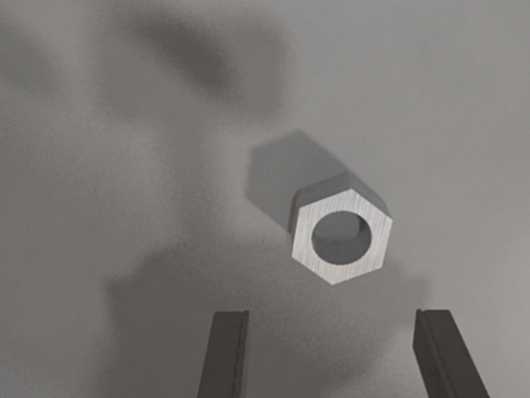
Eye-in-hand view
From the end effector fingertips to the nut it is 43 mm.
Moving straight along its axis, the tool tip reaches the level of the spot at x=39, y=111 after 49 mm.
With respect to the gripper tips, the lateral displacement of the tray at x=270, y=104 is 14 mm left.
